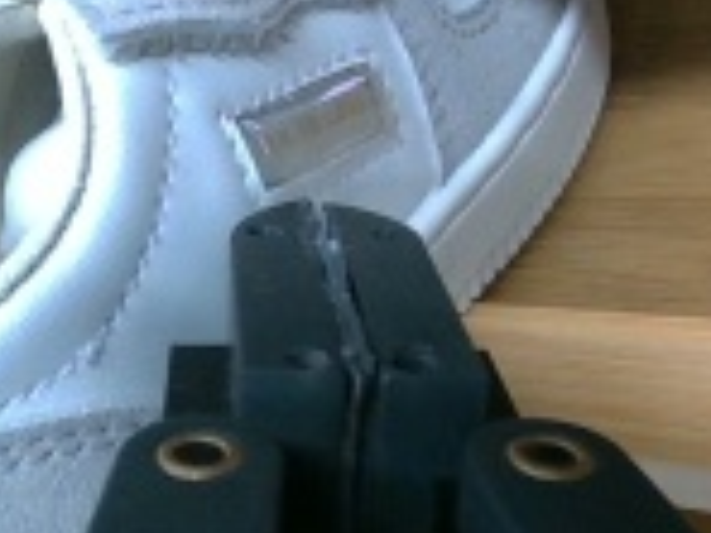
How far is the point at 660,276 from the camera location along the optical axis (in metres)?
0.141

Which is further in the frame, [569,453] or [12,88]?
[12,88]

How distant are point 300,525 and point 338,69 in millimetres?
65

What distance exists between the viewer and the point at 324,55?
127 millimetres

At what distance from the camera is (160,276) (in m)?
0.106

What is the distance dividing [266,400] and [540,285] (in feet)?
0.219

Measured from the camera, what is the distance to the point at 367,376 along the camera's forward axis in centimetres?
7.9

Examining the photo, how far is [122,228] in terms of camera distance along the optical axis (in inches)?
4.00

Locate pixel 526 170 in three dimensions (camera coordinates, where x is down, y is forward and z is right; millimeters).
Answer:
(-13, 144, 22)

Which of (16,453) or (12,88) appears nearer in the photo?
(16,453)

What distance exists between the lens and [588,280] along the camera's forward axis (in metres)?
0.141

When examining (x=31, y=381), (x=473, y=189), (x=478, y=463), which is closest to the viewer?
(x=478, y=463)

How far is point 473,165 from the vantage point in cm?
14.1

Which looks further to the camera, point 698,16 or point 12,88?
point 698,16

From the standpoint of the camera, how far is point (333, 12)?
0.132 m

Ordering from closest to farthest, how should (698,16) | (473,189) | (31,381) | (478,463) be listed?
1. (478,463)
2. (31,381)
3. (473,189)
4. (698,16)

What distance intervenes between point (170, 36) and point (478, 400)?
5.6 cm

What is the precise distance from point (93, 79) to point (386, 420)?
0.053 m

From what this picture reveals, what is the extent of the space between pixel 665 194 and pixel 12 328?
9.3cm

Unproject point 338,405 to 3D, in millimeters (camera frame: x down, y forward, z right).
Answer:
(10, 77, -1)

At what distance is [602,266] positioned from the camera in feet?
0.472

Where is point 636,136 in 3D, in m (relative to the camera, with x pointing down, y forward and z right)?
(-0.019, 0.159, 0.041)
